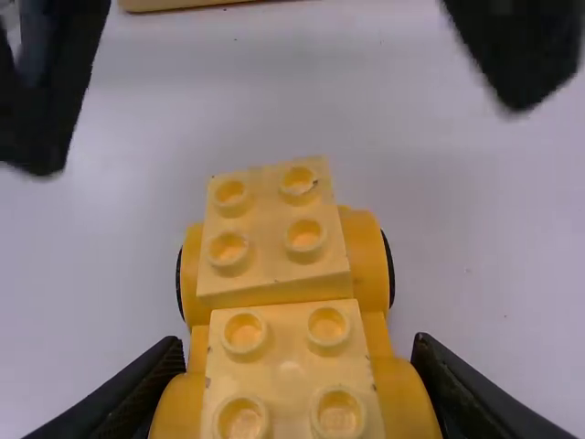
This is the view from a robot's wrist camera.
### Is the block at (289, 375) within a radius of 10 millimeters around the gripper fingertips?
no

